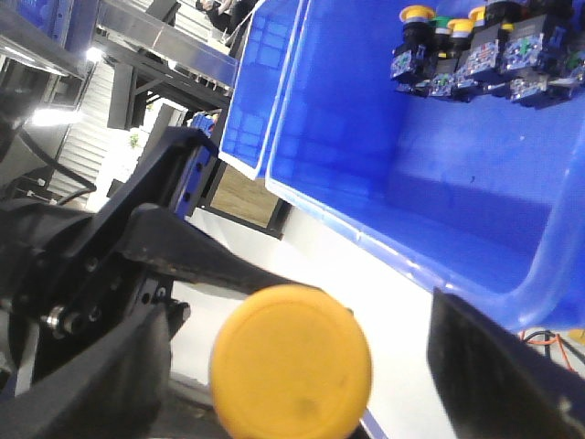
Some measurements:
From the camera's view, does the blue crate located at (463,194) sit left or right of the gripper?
right
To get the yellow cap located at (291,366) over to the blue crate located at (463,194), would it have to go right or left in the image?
right
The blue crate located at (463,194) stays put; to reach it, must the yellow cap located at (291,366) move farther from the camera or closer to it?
farther
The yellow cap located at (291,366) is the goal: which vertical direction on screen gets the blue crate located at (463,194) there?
down
